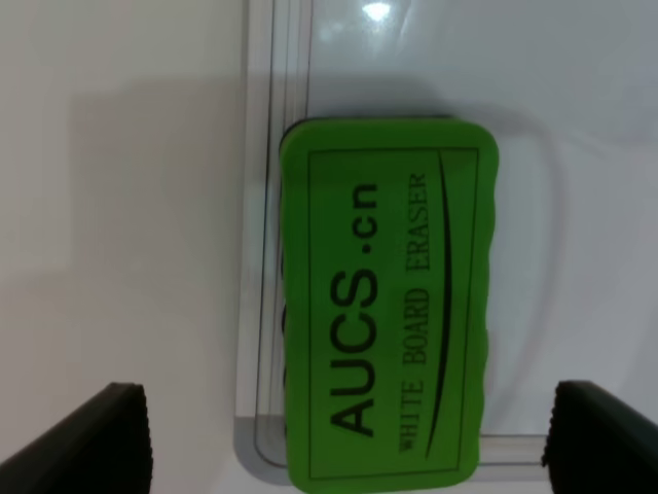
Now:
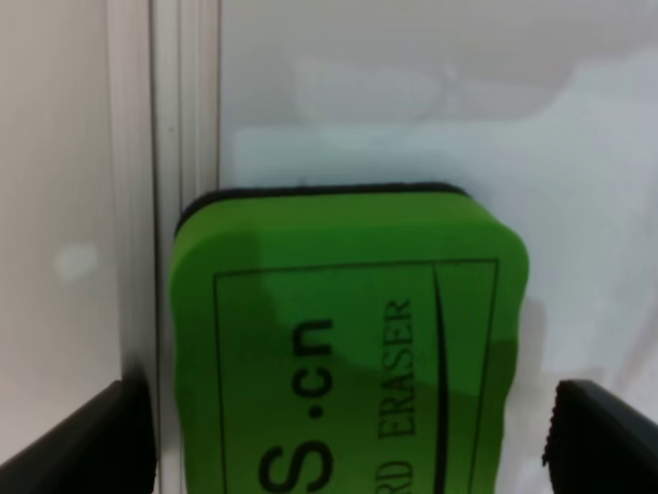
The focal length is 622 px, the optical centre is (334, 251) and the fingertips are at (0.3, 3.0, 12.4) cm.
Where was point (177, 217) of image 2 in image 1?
[281, 135]
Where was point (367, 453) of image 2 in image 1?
[399, 281]
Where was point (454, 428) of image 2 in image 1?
[455, 266]
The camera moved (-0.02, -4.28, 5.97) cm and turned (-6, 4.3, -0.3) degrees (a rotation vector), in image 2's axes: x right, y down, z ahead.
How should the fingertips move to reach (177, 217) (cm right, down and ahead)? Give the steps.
Same point in image 1: (281, 135)
Lens distortion: small
With the camera's turn undone = (281, 135) rotated by (6, -4.3, 0.3) degrees = (232, 64)
Parallax in y = 64 - 217 = -153 px
Pixels from centre = 64 - 251 = -187 px
Depth = (focal length · move down - pixels from centre · move ahead) / parallax = (622 · (-4.28) - (-187) · 5.97) / (-153) = (-2662.16 - (-1116.39)) / (-153) = -1545.77 / (-153) = 10.1 cm
Right of the camera = (x - centre x) · depth / focal length = (177 - 334) · 10.1 / 622 = -2.5 cm
Down from the camera = (y - centre y) · depth / focal length = (217 - 251) · 10.1 / 622 = -0.6 cm
Offset = (right, down, depth) - fingertips = (-2.5, -0.6, 10.1) - (0.3, 3.0, 12.4) = (-2.8, -3.6, -2.3) cm
Is that point where the fingertips would close? no
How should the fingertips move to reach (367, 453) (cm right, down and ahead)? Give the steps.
Same point in image 1: (399, 281)
Lens distortion: small
With the camera's turn undone = (399, 281) rotated by (6, -4.3, 0.3) degrees = (352, 216)
Parallax in y = 216 - 453 = -237 px
Pixels from centre = 216 - 251 = -35 px
Depth = (focal length · move down - pixels from centre · move ahead) / parallax = (622 · (-4.28) - (-35) · 5.97) / (-237) = (-2662.16 - (-208.95)) / (-237) = -2453.21 / (-237) = 10.4 cm
Right of the camera = (x - centre x) · depth / focal length = (367 - 334) · 10.4 / 622 = 0.6 cm
Down from the camera = (y - centre y) · depth / focal length = (453 - 251) · 10.4 / 622 = 3.4 cm
Offset = (right, down, depth) - fingertips = (0.6, 3.4, 10.4) - (0.3, 3.0, 12.4) = (0.3, 0.4, -2.0) cm
Is that point where the fingertips would close? yes
